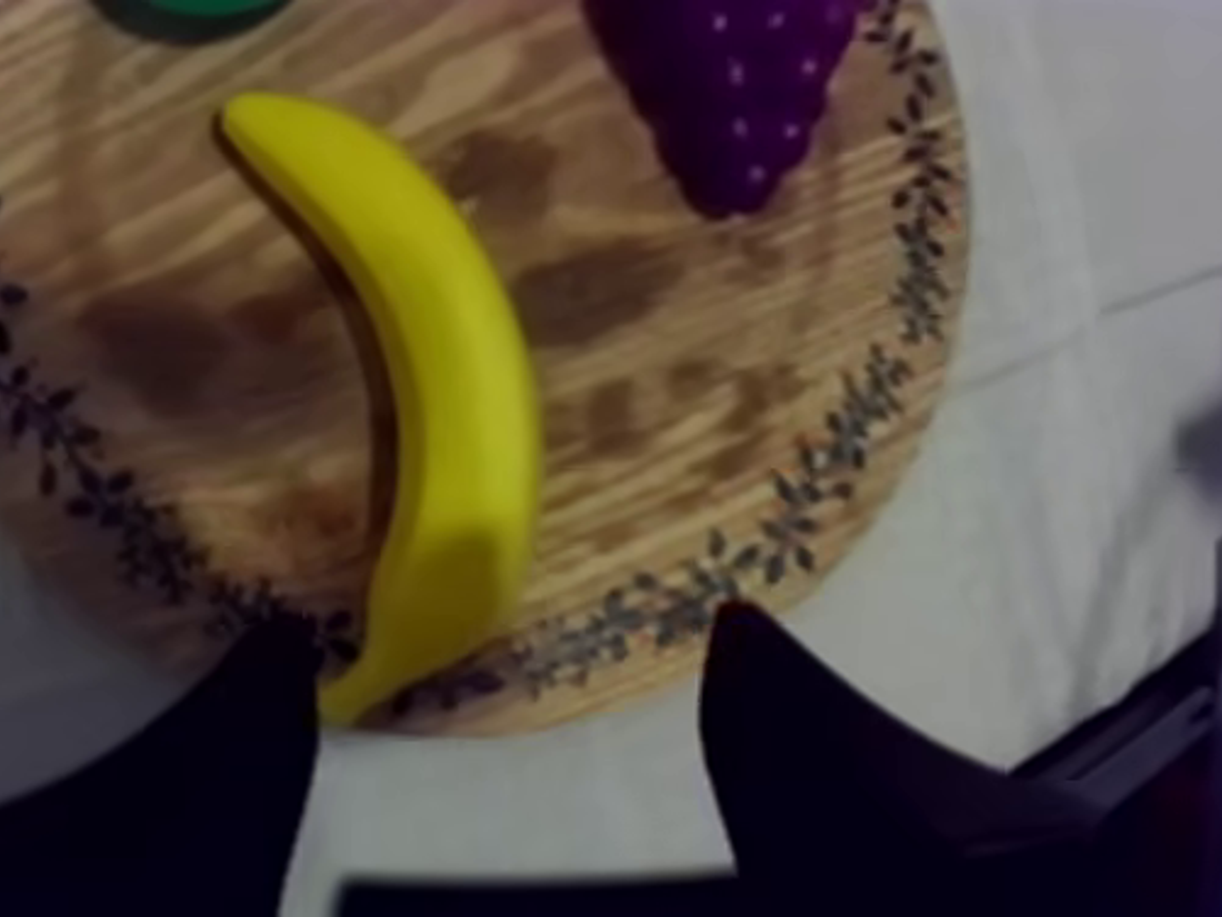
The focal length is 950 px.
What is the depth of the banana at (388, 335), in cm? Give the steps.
True size ~ 13.9 cm
Edges: (349, 116), (448, 663)
Apparent size = sqrt((448 - 349)**2 + (663 - 116)**2) = 556 px
Depth = focal length * true size / apparent size = 950 * 13.9 / 556 = 23.8 cm
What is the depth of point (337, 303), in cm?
25.0
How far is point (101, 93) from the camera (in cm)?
22.4
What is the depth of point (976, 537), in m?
0.307
